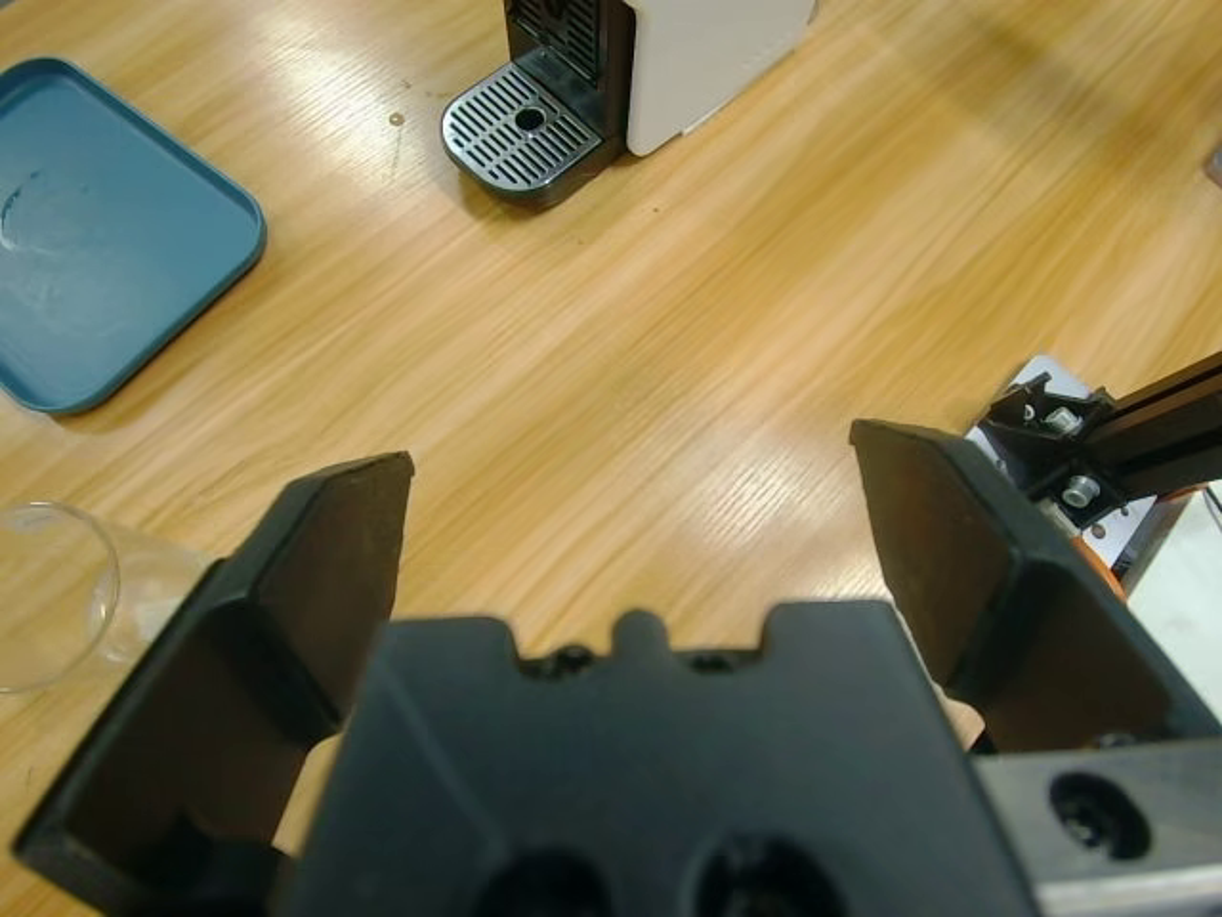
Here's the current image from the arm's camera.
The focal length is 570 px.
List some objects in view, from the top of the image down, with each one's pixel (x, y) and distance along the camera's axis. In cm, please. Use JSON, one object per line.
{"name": "coffee machine", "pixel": [583, 83], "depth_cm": 33.0}
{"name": "blue tray", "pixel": [115, 235], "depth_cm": 33.2}
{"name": "black metal bracket", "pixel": [1095, 455], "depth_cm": 29.7}

